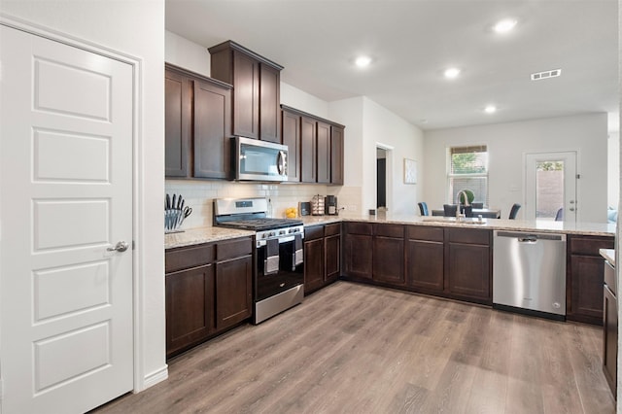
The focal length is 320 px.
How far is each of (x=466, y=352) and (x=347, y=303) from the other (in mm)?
1346

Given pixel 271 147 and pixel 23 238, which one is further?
pixel 271 147

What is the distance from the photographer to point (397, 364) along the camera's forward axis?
2.30m

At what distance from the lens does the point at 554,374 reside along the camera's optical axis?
7.13ft

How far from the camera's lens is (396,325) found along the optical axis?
9.82 feet

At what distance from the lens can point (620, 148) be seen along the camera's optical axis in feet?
3.24

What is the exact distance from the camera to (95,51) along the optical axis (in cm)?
179

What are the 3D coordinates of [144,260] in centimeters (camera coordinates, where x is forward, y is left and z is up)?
(201, 104, -34)

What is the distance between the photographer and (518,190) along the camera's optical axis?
698 centimetres

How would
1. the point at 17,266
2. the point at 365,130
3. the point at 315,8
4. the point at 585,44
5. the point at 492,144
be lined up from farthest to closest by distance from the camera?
the point at 492,144 > the point at 365,130 > the point at 585,44 > the point at 315,8 > the point at 17,266

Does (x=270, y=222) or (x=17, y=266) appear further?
(x=270, y=222)

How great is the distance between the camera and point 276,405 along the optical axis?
1.86 m

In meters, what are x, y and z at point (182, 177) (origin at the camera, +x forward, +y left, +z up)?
(2.74, 1.10, 0.25)

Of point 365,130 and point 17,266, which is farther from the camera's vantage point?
point 365,130

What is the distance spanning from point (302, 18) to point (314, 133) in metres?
1.79

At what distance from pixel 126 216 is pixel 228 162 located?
1356 mm

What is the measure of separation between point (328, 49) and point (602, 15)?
94.3 inches

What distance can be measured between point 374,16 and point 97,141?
236cm

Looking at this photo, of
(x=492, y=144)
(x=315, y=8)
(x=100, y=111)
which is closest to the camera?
(x=100, y=111)

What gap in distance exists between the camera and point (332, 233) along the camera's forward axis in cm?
425

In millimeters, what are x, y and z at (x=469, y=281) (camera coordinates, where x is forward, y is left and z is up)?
(3559, -1758, -823)

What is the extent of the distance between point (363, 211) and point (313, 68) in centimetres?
223

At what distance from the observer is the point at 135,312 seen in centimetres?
199
